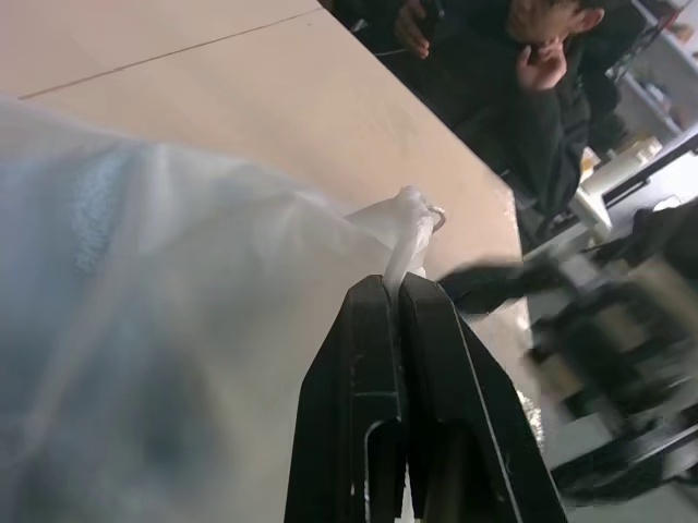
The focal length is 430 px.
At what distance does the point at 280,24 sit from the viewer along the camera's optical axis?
0.459 m

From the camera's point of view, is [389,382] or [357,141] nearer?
[389,382]

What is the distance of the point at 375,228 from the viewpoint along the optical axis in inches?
4.49

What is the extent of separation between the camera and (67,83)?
0.223m

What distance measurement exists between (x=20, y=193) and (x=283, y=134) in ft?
0.637

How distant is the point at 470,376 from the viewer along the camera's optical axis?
2.43 inches

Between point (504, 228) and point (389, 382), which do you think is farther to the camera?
point (504, 228)

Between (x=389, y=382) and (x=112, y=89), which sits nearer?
(x=389, y=382)

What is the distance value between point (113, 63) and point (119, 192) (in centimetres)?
11.8

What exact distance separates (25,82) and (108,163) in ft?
0.214

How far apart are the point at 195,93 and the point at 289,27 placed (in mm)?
232

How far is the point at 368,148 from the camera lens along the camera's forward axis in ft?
1.360

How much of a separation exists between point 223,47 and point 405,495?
1.223 ft

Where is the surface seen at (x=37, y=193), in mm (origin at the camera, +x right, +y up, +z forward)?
(-126, 28, 173)

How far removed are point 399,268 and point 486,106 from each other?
925 mm

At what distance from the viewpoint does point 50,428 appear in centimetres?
13.6

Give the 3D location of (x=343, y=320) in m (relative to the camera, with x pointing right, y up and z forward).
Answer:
(-0.001, -0.010, 0.074)

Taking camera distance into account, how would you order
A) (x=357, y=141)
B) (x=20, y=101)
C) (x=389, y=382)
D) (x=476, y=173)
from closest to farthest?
(x=389, y=382)
(x=20, y=101)
(x=357, y=141)
(x=476, y=173)

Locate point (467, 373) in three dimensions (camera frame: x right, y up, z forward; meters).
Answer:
(0.017, -0.016, 0.062)

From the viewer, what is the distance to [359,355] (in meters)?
0.065

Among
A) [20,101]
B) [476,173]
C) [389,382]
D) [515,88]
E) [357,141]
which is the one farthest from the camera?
[515,88]

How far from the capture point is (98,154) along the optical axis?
199 mm

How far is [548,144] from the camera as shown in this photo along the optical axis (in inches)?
35.02
